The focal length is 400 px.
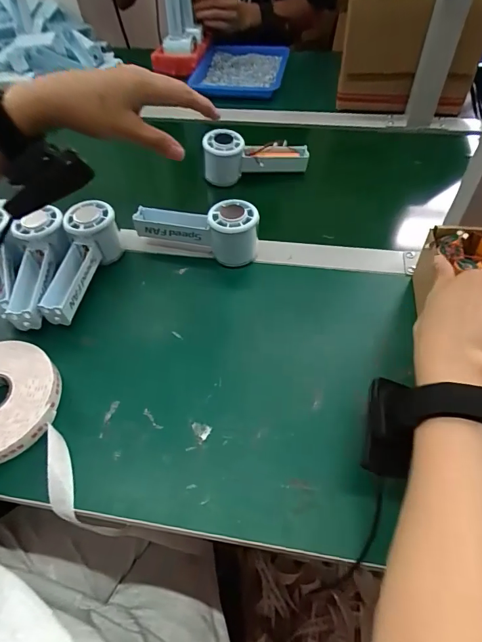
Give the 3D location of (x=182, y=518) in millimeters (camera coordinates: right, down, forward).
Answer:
(-46, 157, 315)

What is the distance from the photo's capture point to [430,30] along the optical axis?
1.862 ft

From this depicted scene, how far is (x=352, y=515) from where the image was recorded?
312 mm

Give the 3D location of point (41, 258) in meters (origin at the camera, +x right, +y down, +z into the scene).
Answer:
(-0.234, -0.073, 0.464)

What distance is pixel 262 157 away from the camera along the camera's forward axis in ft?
1.912

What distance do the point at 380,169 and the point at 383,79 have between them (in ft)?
0.468

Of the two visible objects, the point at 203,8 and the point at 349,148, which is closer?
the point at 349,148

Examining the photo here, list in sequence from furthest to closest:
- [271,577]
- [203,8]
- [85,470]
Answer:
1. [203,8]
2. [271,577]
3. [85,470]

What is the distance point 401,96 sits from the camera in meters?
0.670

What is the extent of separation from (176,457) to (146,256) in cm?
26.1

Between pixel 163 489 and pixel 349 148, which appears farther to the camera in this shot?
pixel 349 148

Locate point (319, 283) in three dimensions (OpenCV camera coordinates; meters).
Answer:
(0.091, -0.044, 0.462)

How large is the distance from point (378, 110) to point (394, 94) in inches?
1.41

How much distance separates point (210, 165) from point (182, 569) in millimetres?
542

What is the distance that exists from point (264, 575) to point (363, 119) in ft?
2.701

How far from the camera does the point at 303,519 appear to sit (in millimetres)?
311

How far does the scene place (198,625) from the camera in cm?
43.7

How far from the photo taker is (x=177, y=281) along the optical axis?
0.477m

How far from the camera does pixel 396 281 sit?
45.4 cm

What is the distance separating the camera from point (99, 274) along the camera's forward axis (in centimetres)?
48.6

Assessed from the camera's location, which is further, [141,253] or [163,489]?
[141,253]

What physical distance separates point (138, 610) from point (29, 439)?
0.232m

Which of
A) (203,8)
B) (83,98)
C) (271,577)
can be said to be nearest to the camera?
(83,98)
